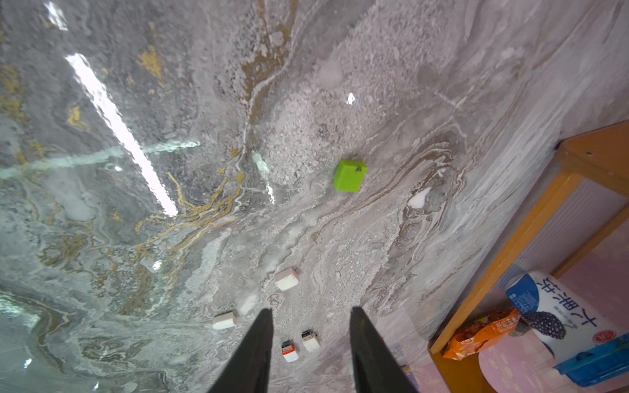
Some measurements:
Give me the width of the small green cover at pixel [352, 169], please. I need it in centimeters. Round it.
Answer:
2
